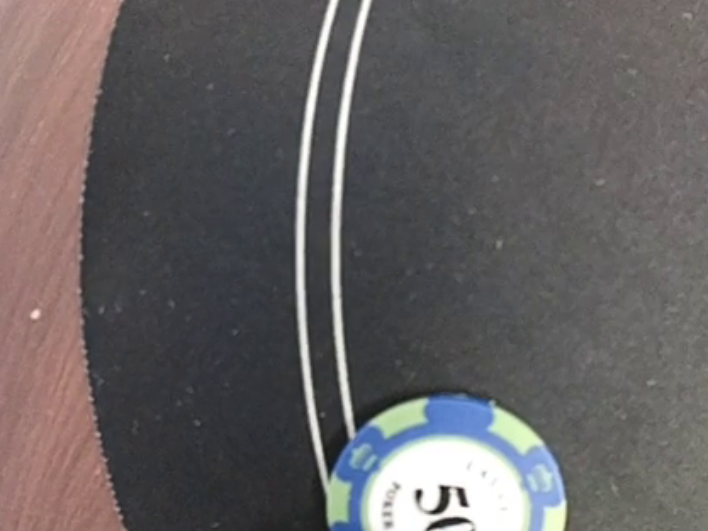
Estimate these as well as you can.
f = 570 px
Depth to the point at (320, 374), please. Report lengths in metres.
0.095
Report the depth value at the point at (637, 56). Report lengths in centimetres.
8.5
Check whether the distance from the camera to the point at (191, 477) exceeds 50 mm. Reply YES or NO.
YES
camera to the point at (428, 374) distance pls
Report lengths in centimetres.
9.1
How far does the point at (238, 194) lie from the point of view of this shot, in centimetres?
9.9
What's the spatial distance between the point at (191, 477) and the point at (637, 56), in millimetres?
110
